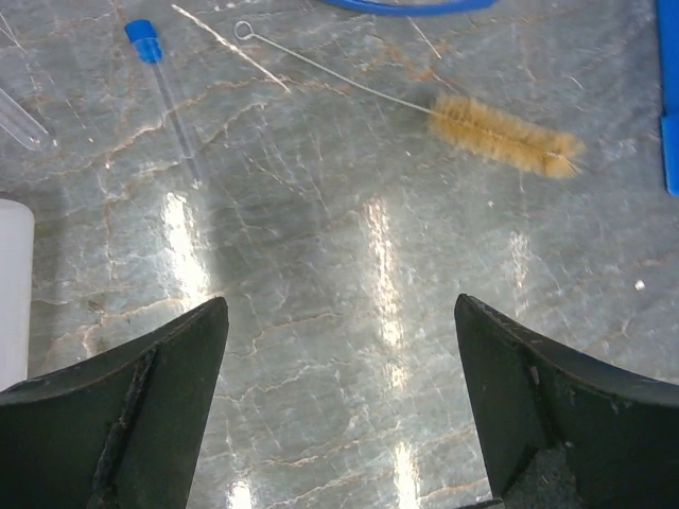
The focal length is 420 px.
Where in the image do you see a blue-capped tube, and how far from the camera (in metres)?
[168,95], 0.213 metres

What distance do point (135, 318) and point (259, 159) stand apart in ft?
0.368

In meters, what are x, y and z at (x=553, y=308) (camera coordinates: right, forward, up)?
(0.143, 0.284, -0.036)

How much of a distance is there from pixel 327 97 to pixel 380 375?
0.565 feet

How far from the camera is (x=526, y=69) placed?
0.249m

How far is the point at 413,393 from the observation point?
27.4cm

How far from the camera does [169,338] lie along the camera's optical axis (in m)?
0.104

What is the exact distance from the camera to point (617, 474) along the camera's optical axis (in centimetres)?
6.3

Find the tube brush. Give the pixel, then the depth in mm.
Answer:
(506,134), 235 mm

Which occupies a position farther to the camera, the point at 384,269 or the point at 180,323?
the point at 384,269

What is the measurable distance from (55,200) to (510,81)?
26.3 centimetres

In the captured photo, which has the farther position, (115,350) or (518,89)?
(518,89)

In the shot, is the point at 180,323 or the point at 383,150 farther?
the point at 383,150

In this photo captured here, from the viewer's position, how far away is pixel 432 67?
0.780 ft

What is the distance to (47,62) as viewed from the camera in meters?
0.200

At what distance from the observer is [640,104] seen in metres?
0.269

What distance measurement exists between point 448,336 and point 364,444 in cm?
9.1

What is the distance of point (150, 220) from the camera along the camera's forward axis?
222 millimetres

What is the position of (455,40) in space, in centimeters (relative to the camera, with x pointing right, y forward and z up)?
(6.3, 23.8, 12.4)
